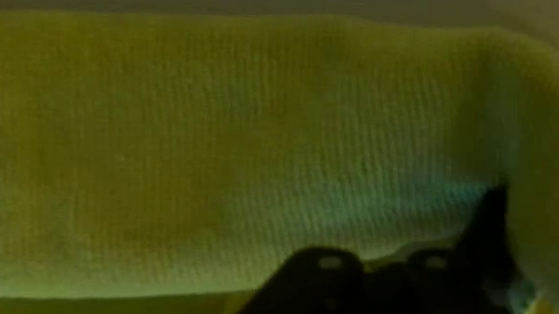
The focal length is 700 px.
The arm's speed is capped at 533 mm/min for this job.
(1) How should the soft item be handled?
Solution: Grip it gently by an edge
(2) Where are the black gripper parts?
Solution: The black gripper parts are next to the lower right part of the yellowish fabric.
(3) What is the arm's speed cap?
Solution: 533 mm/min
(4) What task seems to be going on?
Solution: Handling or folding a cloth
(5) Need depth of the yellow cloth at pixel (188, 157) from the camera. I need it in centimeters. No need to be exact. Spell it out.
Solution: Sixteen centimetres.
